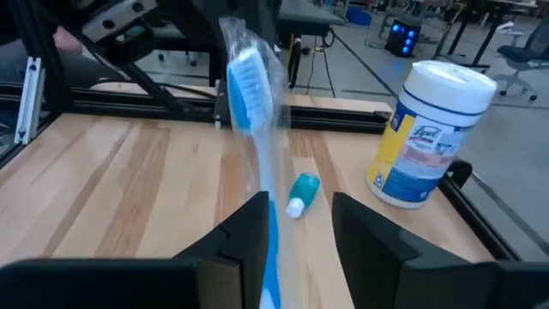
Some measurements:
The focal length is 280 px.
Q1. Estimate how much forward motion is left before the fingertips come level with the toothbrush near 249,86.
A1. Roughly 1.1 cm.

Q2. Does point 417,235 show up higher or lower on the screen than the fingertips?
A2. Lower.

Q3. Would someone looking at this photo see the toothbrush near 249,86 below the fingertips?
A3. Nope.

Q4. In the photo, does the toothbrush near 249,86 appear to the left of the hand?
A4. Yep.

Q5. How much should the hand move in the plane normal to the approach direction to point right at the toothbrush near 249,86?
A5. 2.0 cm left, 4.3 cm up.

